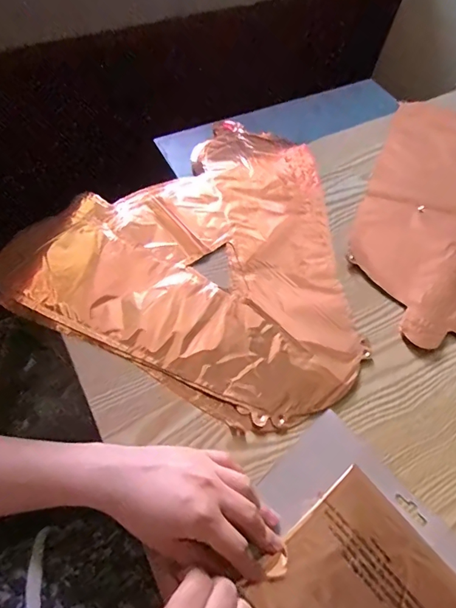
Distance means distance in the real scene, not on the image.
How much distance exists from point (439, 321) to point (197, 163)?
349mm

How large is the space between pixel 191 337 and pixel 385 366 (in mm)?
194

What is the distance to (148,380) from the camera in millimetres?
412

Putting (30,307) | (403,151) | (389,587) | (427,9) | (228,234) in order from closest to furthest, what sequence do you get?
1. (389,587)
2. (30,307)
3. (228,234)
4. (403,151)
5. (427,9)

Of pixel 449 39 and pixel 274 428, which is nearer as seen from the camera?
pixel 274 428

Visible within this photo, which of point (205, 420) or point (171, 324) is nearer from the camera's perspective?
point (205, 420)

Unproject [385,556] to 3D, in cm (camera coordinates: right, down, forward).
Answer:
(11.9, 19.2, 35.8)

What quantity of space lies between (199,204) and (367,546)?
380 millimetres

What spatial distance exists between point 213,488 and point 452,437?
0.765 ft

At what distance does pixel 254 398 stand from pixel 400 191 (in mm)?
357

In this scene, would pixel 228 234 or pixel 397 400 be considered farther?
pixel 228 234

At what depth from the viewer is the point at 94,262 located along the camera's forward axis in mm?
479

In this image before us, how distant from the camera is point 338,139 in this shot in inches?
24.98

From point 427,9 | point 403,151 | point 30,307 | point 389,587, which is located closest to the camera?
point 389,587

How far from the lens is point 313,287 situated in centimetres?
48.6

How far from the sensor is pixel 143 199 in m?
0.511

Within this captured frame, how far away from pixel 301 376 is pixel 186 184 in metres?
0.277

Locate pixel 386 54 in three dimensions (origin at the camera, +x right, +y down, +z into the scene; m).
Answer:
(0.355, -0.562, 0.969)

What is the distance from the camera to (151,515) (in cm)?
31.4

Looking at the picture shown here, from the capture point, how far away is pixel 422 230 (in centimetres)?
55.4

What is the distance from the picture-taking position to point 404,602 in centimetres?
34.5

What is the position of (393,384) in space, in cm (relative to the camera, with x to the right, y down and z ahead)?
(15.9, 7.6, 43.9)

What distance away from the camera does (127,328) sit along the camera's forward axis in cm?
43.9
